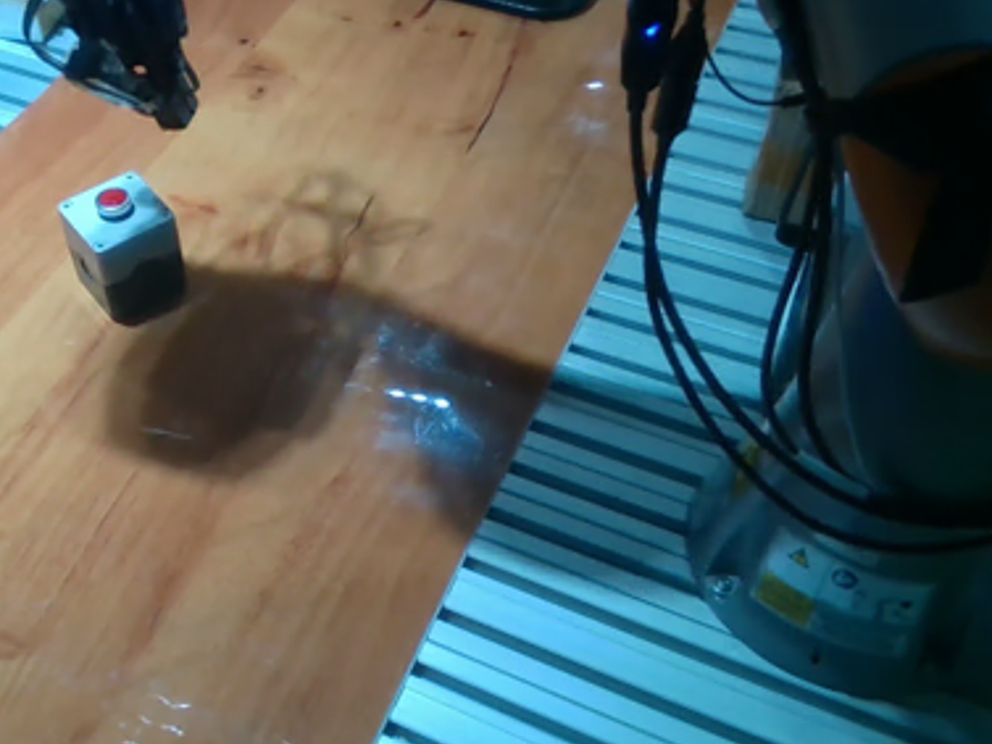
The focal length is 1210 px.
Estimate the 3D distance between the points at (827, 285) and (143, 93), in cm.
44.1
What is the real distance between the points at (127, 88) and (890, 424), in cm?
49.9
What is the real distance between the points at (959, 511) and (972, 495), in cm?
1.1
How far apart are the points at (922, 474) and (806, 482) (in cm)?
6.3
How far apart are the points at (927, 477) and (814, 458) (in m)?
0.059
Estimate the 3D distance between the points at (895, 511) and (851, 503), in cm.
2.3
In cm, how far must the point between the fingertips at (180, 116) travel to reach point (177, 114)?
2.0
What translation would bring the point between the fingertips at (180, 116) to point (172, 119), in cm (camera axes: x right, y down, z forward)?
-0.3, 0.6, -2.0
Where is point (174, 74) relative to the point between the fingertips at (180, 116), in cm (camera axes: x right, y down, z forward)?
-0.1, -2.4, -2.3
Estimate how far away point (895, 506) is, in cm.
66.2
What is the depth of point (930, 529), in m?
0.665
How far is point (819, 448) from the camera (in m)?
0.683
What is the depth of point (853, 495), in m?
0.673
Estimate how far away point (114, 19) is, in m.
0.766
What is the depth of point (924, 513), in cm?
65.8
